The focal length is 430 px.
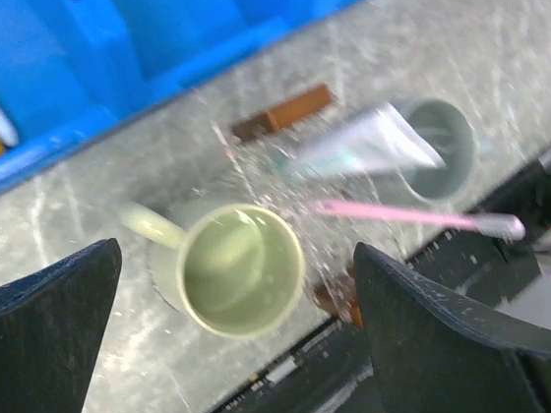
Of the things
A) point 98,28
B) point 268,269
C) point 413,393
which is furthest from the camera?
point 268,269

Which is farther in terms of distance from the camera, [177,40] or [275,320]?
[177,40]

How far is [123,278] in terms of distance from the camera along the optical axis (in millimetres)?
340

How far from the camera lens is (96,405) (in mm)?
334

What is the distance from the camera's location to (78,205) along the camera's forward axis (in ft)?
1.07

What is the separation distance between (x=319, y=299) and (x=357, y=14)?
11.21 inches

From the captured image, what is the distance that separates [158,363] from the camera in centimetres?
35.4

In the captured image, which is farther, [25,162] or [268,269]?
[268,269]

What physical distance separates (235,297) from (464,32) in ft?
1.28

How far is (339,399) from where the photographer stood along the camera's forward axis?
42.5cm

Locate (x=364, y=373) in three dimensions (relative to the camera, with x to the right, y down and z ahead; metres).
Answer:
(0.089, 0.169, 0.436)

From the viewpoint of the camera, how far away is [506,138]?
520 millimetres

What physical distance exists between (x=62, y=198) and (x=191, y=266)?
0.380 feet

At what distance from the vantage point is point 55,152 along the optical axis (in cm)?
27.2

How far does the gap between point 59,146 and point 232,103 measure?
157mm

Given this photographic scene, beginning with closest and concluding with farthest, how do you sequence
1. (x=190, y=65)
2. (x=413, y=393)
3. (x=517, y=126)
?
(x=413, y=393) → (x=190, y=65) → (x=517, y=126)

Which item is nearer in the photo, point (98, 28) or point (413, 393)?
point (413, 393)

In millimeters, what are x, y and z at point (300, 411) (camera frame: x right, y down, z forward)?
(23, 196, 408)

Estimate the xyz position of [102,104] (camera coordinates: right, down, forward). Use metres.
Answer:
(-0.118, -0.070, 0.282)

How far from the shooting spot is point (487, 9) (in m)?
0.50

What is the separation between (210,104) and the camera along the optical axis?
1.204 feet

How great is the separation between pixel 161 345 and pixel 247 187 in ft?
0.51

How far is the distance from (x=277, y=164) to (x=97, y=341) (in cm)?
28.3
